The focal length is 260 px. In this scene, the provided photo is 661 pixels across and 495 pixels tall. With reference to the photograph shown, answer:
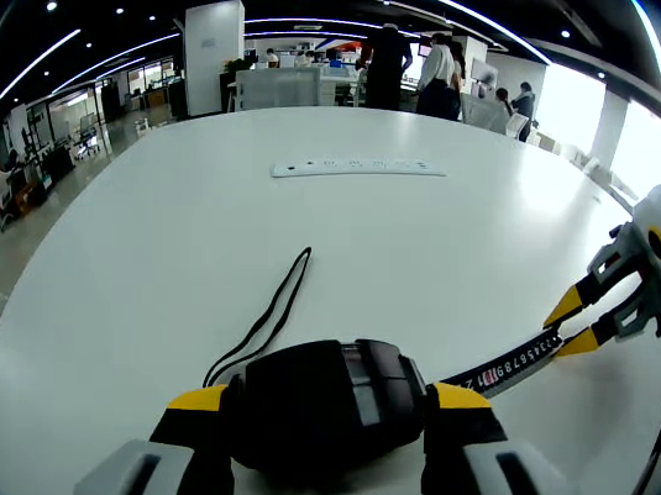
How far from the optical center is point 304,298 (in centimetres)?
19.9

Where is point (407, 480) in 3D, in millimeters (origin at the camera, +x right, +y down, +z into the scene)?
(43, 131, 98)

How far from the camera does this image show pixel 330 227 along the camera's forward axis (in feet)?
0.890

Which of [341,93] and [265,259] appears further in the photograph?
[341,93]

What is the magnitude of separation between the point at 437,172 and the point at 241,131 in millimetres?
451

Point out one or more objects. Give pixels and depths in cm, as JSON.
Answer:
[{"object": "black tape measure case", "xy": [325, 401], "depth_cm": 6.5}]

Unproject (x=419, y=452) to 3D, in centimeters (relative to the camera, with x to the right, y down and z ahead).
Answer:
(5.2, 12.0, 11.2)

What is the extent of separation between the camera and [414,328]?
0.595ft

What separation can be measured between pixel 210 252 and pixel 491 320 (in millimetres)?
265

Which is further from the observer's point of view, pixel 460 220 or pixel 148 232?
pixel 460 220

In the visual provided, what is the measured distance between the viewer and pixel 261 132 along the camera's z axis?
1.784 ft

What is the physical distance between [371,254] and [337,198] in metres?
0.108

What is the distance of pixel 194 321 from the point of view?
0.570 ft

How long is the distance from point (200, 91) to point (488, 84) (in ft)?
16.320

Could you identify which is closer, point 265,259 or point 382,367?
point 382,367

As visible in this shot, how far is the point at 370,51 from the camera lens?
2185 millimetres

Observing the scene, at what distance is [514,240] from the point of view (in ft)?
0.936

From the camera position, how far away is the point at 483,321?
187 mm
